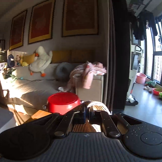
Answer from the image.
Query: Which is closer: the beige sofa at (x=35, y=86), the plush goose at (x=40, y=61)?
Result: beige sofa
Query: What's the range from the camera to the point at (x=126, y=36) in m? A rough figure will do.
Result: 1.0
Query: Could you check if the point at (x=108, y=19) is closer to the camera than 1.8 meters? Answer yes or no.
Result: yes
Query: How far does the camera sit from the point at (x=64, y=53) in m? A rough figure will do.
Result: 1.6
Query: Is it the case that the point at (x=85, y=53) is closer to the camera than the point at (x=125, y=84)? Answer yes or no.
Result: no
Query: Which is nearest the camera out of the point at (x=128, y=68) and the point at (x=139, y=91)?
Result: point at (x=128, y=68)
